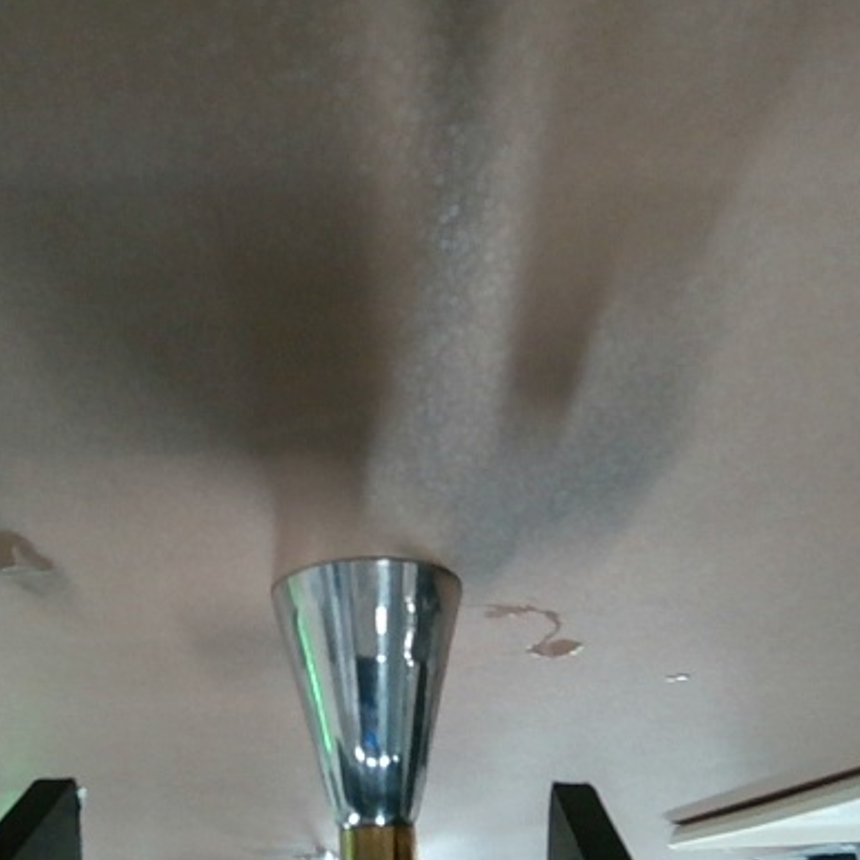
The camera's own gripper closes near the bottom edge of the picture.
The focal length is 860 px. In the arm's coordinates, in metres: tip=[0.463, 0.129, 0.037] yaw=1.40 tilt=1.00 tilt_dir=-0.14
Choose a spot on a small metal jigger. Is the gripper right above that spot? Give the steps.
Small metal jigger: pixel (367, 625)
Going straight down, the gripper lands at: (312, 839)
Error right in the picture: about 0.012 m
Error up in the picture: about 0.013 m
Picture right, in the arm's axes = (cos(yaw), sin(yaw)) = (cos(1.40), sin(1.40)) = (0.170, 0.985)
Picture up, in the arm's axes = (-sin(yaw), cos(yaw)) = (-0.985, 0.170)
Move = error right * picture right + error up * picture up = 0.012 * (0.170, 0.985) + 0.013 * (-0.985, 0.170) = (-0.011, 0.014) m
Target = tip + move = (0.463, 0.129) + (-0.011, 0.014) = (0.452, 0.143) m
Distance to move = sqrt((-0.011)^2 + 0.014^2) = 0.018 m
Lined up (within 0.02 m)? 0.018 < 0.02, so yes
